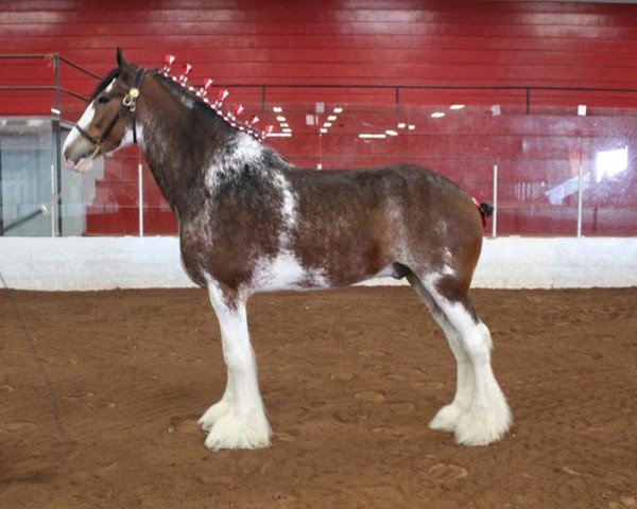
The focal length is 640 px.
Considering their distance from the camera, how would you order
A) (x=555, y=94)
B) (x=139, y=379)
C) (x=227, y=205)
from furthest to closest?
(x=555, y=94)
(x=139, y=379)
(x=227, y=205)

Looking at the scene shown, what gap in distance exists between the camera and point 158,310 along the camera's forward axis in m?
7.09

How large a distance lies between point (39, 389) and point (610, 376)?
395 cm

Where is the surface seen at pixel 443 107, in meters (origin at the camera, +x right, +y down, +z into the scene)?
(1.75, -2.06, 8.91)

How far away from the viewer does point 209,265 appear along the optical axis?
323cm

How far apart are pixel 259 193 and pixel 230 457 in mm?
1332

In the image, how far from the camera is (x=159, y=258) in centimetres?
855

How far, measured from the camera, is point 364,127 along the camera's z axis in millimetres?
8734

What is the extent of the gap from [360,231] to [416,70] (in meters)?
11.1

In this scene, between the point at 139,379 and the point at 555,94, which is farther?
the point at 555,94

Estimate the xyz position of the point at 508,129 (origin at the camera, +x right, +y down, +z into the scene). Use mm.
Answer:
(2683, -1766, 9008)

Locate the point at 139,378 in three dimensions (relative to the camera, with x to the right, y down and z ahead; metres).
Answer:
(-1.29, 0.89, 4.59)

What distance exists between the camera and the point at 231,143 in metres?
3.38

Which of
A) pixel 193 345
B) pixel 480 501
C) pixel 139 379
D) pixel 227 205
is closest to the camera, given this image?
pixel 480 501

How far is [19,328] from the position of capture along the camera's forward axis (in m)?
6.14

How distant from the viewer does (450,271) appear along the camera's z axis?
3.29 meters

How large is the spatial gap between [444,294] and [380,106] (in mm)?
5970

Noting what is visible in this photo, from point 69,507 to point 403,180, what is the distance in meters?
2.20

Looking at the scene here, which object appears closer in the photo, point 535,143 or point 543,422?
point 543,422

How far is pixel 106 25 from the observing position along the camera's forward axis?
1337cm

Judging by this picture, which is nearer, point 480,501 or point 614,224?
point 480,501

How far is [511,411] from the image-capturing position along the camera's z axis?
3.67 metres

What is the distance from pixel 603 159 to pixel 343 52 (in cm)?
640
